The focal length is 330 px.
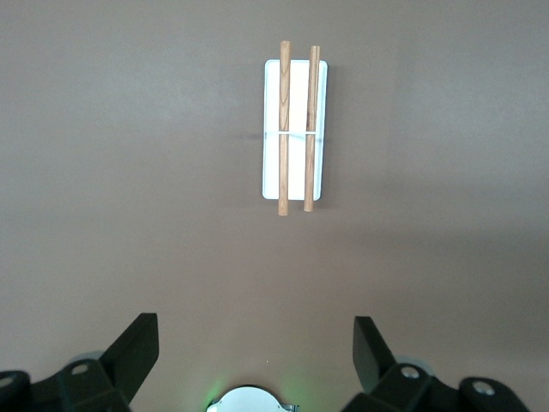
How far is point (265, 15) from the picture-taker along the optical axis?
1.809 ft

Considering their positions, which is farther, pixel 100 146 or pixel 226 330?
pixel 226 330

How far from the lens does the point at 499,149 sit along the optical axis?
585 millimetres

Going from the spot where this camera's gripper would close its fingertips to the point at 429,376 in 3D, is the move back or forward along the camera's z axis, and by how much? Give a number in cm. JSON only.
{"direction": "back", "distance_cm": 6.1}

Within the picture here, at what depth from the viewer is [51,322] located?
0.69m

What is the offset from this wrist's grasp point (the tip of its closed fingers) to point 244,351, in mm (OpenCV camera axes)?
(-57, 233, 525)

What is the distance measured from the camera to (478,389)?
96 mm

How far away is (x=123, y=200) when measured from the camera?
2.061 ft

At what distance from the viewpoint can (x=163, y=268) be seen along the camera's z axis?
655 mm

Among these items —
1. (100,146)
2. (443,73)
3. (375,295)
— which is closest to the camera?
(443,73)

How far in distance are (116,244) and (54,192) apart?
150 millimetres

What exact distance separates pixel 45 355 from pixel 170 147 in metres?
0.53

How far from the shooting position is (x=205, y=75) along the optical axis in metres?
0.57

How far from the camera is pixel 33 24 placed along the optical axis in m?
0.57

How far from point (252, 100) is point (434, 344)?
23.51 inches

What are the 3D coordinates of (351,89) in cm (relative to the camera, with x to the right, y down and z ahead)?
(12.8, -20.7, 57.2)

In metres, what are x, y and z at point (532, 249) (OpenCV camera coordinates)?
(0.481, 0.075, 0.622)

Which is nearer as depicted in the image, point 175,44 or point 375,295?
point 175,44

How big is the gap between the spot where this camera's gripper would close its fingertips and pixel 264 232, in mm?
469

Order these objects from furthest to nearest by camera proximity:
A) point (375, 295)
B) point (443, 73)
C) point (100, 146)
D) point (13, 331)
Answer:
point (13, 331) > point (375, 295) > point (100, 146) > point (443, 73)

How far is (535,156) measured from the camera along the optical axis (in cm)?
58.5

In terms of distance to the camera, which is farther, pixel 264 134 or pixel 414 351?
pixel 414 351

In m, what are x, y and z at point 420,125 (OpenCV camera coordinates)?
(0.252, -0.147, 0.581)

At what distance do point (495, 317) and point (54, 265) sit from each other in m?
0.89

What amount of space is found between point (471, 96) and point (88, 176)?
70.3cm

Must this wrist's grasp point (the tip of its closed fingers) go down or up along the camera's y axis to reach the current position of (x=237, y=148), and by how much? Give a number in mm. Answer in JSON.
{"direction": "up", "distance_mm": 172}

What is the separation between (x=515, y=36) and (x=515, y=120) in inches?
5.35
